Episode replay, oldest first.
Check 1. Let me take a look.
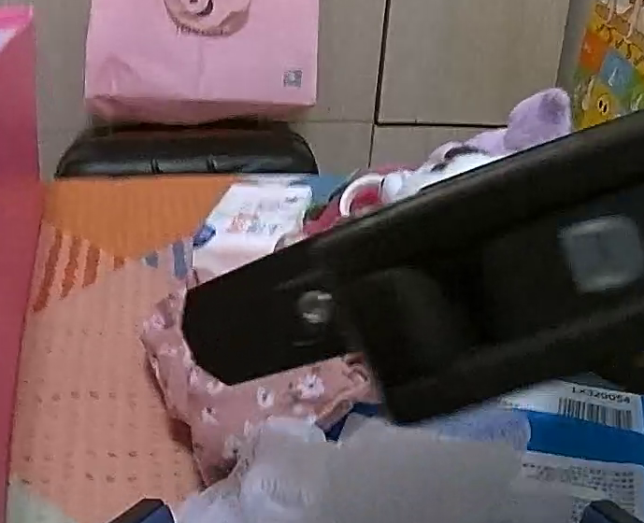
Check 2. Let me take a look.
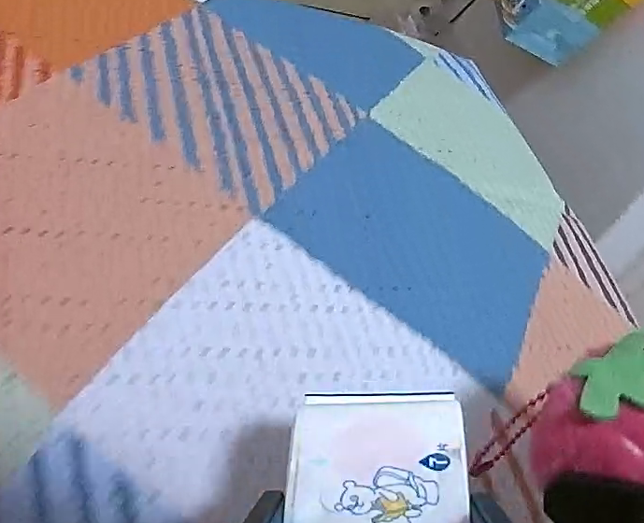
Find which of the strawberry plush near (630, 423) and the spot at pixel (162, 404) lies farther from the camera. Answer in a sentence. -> The spot at pixel (162, 404) is more distant.
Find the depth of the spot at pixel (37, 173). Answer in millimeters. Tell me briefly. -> Close to 245 millimeters.
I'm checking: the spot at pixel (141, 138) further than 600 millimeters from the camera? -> No.
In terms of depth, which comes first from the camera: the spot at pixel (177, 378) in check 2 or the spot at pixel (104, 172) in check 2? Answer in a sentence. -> The spot at pixel (177, 378) in check 2 is closest.
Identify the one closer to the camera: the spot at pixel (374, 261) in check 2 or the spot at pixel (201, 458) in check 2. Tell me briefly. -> The spot at pixel (201, 458) in check 2, it seems.
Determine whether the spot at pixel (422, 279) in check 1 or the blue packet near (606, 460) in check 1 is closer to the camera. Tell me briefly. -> the spot at pixel (422, 279) in check 1
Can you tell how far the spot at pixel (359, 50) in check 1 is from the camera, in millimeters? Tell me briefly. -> Approximately 1098 millimeters.
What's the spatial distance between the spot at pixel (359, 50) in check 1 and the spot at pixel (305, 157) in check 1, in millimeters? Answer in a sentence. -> I'd say 269 millimeters.
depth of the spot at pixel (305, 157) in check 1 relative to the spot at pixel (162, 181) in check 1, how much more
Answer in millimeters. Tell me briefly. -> Around 527 millimeters, I think.
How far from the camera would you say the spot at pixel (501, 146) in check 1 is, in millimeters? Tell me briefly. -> About 273 millimeters from the camera.
